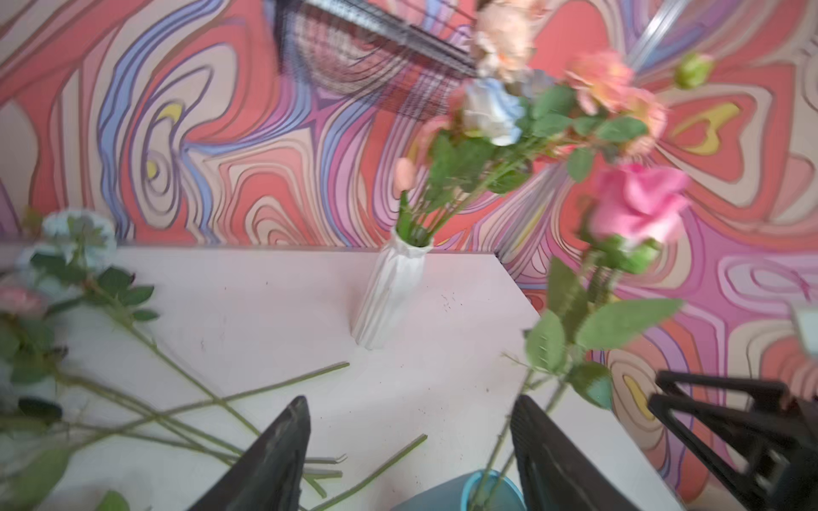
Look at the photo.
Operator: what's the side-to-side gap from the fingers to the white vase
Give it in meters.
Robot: left by 0.021
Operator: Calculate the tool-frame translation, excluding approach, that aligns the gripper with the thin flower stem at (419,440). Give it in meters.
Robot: right by 0.014, down by 0.371
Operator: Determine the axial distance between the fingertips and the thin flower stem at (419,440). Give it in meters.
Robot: 0.217
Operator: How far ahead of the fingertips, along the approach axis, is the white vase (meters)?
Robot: 0.312
